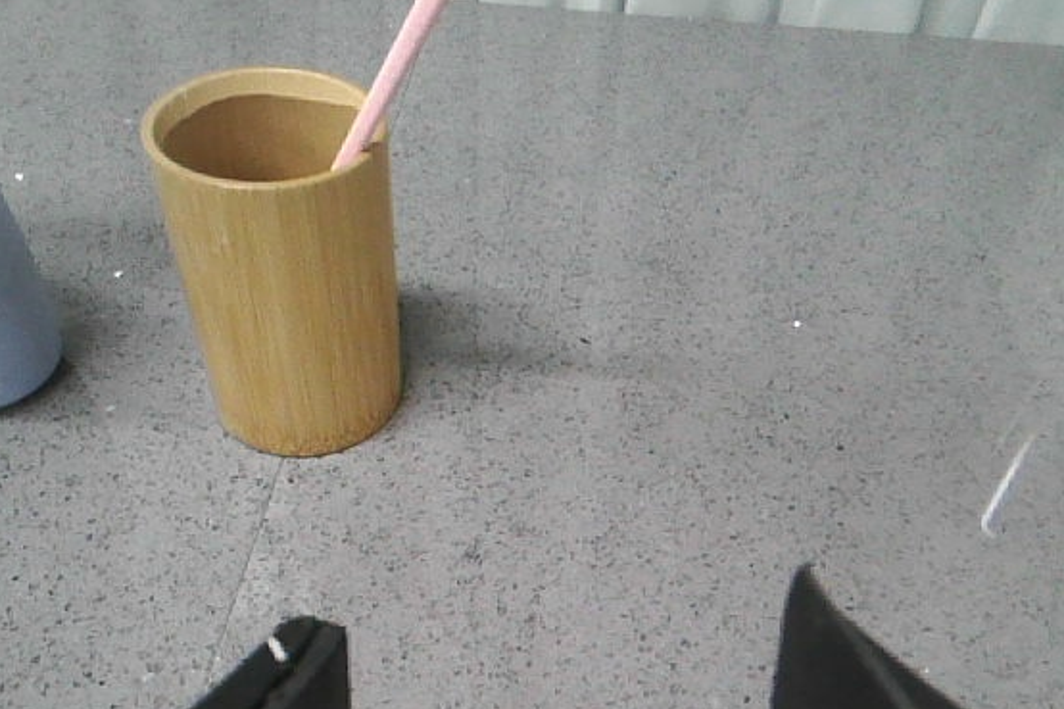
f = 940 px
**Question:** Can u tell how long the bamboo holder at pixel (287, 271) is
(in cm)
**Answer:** 15.0

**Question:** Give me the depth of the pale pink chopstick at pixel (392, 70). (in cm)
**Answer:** 29.5

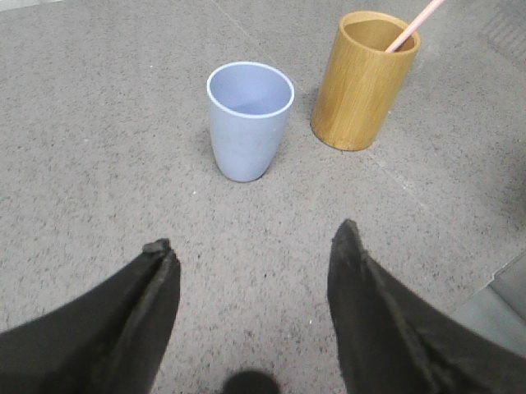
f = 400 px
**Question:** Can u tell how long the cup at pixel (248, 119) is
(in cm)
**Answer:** 12.0

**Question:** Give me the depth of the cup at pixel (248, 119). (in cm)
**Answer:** 33.6

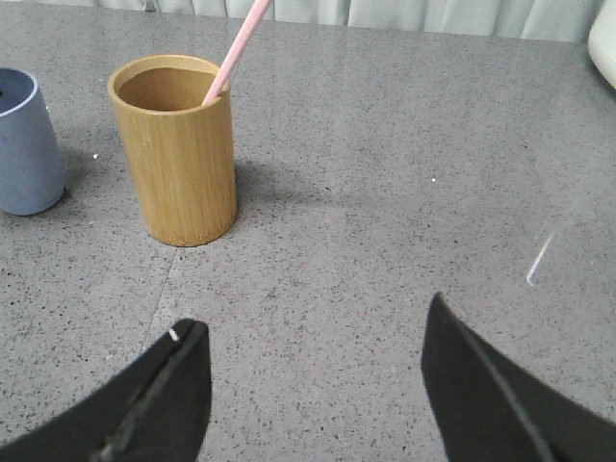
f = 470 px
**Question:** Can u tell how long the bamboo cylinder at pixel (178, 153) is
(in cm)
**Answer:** 15.0

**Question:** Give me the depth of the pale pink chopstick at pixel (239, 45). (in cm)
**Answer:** 29.1

